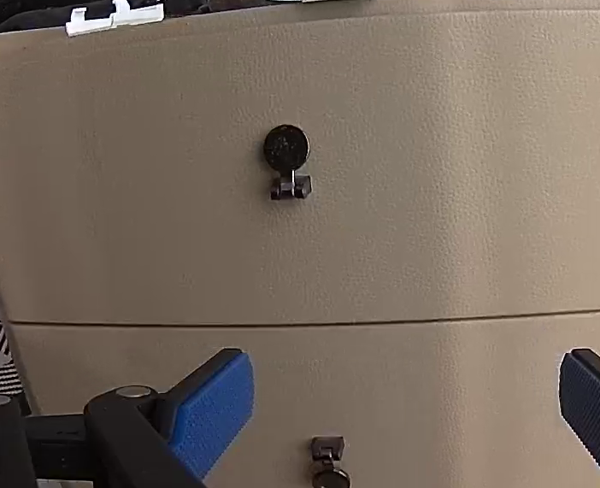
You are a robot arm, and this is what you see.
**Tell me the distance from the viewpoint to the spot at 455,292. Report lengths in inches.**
12 in

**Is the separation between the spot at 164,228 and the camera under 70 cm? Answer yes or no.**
Yes

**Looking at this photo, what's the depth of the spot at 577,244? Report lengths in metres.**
0.29 m

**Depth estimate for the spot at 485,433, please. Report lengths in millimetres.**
339 mm

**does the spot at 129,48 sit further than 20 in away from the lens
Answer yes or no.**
No

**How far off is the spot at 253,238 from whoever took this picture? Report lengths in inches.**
13 in

